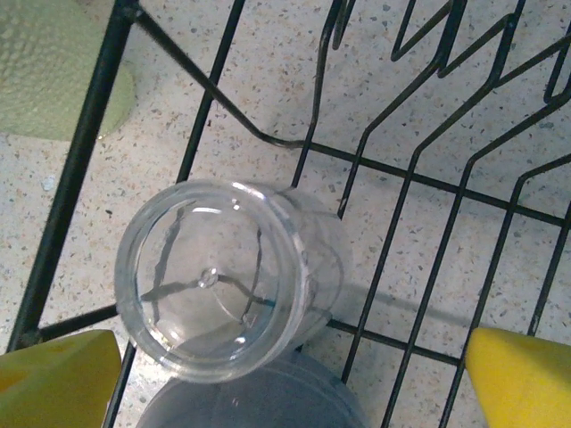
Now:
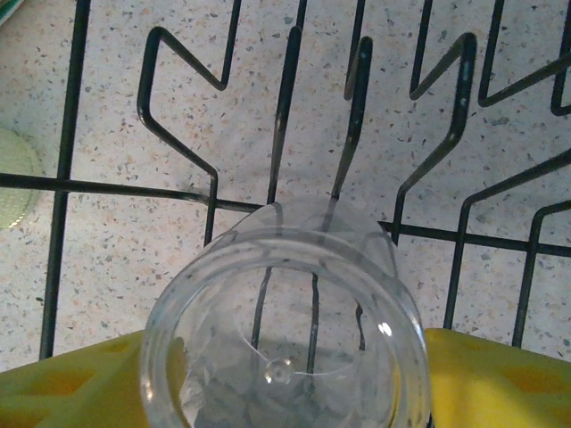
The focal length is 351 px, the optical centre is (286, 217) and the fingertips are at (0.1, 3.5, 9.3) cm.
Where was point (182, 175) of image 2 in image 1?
[268, 121]
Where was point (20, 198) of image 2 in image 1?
[114, 114]
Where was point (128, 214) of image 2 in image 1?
[211, 147]
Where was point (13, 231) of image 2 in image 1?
[96, 145]
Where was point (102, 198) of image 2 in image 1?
[188, 129]
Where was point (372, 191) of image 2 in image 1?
[433, 164]
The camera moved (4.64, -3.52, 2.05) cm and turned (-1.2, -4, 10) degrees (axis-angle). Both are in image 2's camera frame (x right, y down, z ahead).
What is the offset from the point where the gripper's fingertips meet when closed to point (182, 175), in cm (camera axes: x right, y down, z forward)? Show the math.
In image 1: (268, 121)
Lens distortion: small
Corrected for the turn = (268, 121) rotated by (1.2, 4, -10) degrees = (275, 116)
Parallax in x = 275 - 182 = 93 px
Pixels from centre = 275 - 286 = -11 px
Depth = (focal length × move right - pixels from centre × move ahead) / parallax = (351 × 4.64 - (-11) × 2.05) / 93 = (1628.64 - (-22.55)) / 93 = 1651.19 / 93 = 17.8 cm
Right of the camera = (x - centre x) × depth / focal length = (182 - 286) × 17.8 / 351 = -5.3 cm
Down from the camera = (y - centre y) × depth / focal length = (175 - 217) × 17.8 / 351 = -2.1 cm
From the fingertips = (right, down, depth) - fingertips = (-5.3, -2.1, 17.8) - (0.1, 3.5, 9.3) = (-5.4, -5.6, 8.5) cm
Between the fingers? no
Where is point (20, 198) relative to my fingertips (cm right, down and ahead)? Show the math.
In image 1: (114, 114)
Lens distortion: small
Corrected for the turn = (114, 114) rotated by (1.2, 4, -10) degrees = (127, 138)
Parallax in x = 127 - 20 = 107 px
Pixels from centre = 127 - 286 = -159 px
Depth = (focal length × move right - pixels from centre × move ahead) / parallax = (351 × 4.64 - (-159) × 2.05) / 107 = (1628.64 - (-325.95)) / 107 = 1954.59 / 107 = 18.3 cm
Right of the camera ≈ -14.1 cm
Down from the camera ≈ -1.0 cm
From the fingertips = (right, down, depth) - fingertips = (-14.1, -1.0, 18.3) - (0.1, 3.5, 9.3) = (-14.2, -4.5, 9.0) cm
Between the fingers? no
